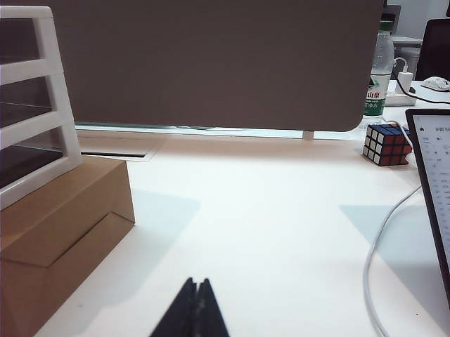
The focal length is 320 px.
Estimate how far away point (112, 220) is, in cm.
35.9
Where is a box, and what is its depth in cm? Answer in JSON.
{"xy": [57, 232], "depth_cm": 28.0}
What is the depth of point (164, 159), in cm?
59.4
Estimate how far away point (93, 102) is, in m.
0.694
